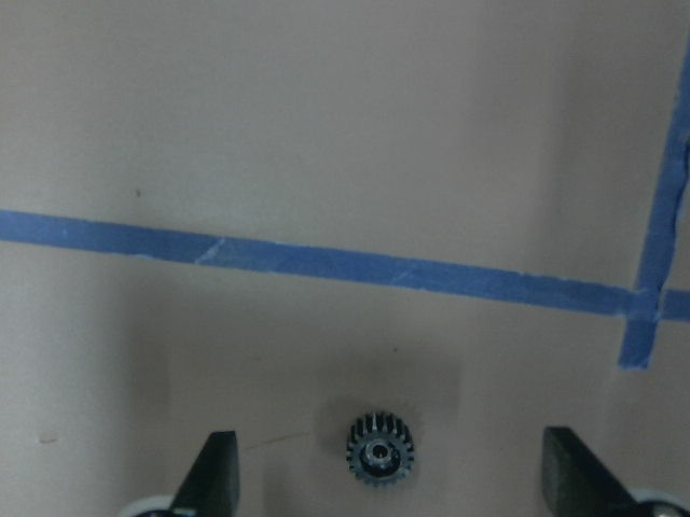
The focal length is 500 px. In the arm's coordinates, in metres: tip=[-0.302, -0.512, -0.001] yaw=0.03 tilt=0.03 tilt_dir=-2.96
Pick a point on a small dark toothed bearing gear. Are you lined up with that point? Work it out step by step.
Small dark toothed bearing gear: at (380, 441)
Where the gripper would land: (386, 438)
Gap right in the picture: about -0.002 m
Gap up in the picture: about -0.001 m
Picture right, in the arm's axes = (cos(yaw), sin(yaw)) = (cos(0.03), sin(0.03)) = (1.000, 0.030)
Picture up, in the arm's axes = (-sin(yaw), cos(yaw)) = (-0.030, 1.000)
Move = gap right * picture right + gap up * picture up = -0.002 * (1.000, 0.030) + (-0.001) * (-0.030, 1.000) = (-0.002, -0.001) m
Goal = tip + move = (-0.302, -0.512) + (-0.002, -0.001) = (-0.304, -0.513) m
Length of the move = sqrt((-0.002)^2 + (-0.001)^2) = 0.002 m
Lined up (within 0.02 m)? 0.002 < 0.02, so yes
